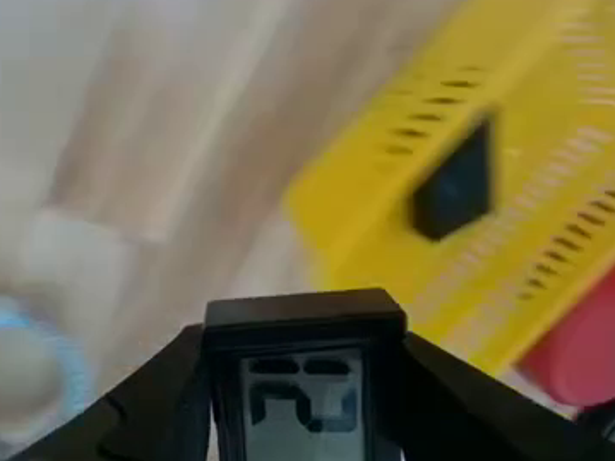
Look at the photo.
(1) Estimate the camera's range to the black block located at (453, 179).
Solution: Roughly 22.9 cm.
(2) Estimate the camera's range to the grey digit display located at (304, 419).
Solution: Roughly 9.0 cm.
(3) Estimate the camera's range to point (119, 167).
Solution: Roughly 17.9 cm.
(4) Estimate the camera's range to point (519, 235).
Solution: Roughly 25.5 cm.
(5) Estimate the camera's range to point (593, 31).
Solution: Roughly 22.1 cm.
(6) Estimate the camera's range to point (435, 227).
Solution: Roughly 23.5 cm.
